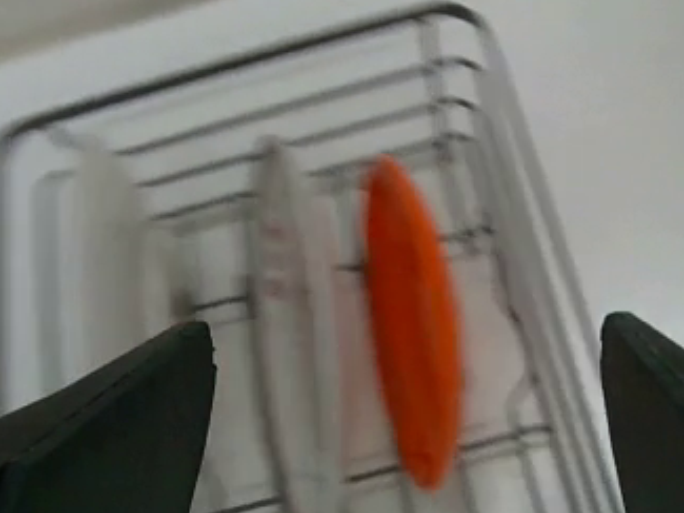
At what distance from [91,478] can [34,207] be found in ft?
1.532

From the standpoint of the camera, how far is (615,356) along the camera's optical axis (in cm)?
13.3

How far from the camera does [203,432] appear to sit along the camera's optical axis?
0.146m

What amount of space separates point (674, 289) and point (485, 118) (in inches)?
5.81

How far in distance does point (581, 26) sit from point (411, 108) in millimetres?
118

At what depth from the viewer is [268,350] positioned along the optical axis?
1.473 feet

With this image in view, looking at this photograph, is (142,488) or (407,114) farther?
(407,114)

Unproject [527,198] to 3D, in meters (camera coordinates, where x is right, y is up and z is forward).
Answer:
(0.105, 0.033, 0.461)

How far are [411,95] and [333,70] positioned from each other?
0.055 meters

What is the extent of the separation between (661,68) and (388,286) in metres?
0.224

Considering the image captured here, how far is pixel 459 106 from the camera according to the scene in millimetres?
492

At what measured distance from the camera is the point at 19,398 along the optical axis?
1.608 feet

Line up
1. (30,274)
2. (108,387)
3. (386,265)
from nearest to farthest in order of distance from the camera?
(108,387) → (386,265) → (30,274)

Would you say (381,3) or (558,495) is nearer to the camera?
(558,495)

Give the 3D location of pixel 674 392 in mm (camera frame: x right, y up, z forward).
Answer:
(41, -17, 100)

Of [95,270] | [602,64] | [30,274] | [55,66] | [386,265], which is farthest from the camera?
[55,66]

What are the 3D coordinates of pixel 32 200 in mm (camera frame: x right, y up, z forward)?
(-190, 35, 539)

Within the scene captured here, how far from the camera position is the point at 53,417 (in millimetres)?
103

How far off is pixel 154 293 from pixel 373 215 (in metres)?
0.112

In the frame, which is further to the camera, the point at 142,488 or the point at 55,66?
the point at 55,66

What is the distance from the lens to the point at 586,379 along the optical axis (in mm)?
417

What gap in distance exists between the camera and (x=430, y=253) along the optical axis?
316mm

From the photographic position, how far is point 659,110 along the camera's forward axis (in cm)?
46.4
